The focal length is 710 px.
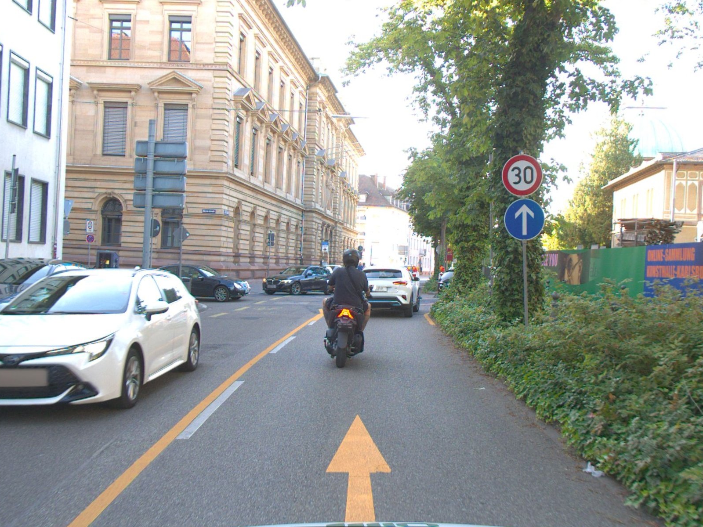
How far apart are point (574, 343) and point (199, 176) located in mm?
31525

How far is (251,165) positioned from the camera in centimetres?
4270

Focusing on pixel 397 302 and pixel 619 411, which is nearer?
pixel 619 411

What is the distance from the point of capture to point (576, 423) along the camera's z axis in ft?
20.7

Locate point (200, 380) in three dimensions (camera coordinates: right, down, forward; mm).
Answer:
(-1988, 1464, 9317)

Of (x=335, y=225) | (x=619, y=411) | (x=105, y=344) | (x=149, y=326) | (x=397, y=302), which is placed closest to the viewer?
(x=619, y=411)

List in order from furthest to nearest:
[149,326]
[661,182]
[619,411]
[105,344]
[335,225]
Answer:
[335,225]
[661,182]
[149,326]
[105,344]
[619,411]

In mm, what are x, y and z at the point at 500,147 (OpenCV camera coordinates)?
(2542, -1895, 12154)

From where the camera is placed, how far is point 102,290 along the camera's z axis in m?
9.48

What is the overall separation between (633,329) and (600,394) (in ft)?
3.21

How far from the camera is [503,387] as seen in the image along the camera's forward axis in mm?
8835

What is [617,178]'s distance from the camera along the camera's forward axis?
7472 centimetres

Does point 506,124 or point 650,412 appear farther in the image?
point 506,124

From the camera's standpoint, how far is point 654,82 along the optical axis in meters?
12.0

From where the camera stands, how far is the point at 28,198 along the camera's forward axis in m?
22.8

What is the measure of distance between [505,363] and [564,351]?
56.9 inches

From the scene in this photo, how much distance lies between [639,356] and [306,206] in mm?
52865

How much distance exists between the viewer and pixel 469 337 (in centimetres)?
1299

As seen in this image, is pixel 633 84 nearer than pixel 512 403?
No

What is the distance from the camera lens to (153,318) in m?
8.38

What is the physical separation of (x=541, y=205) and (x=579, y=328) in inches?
146

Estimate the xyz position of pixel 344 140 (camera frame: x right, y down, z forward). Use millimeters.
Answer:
(-781, -12490, 75684)

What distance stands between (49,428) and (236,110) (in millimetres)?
34000
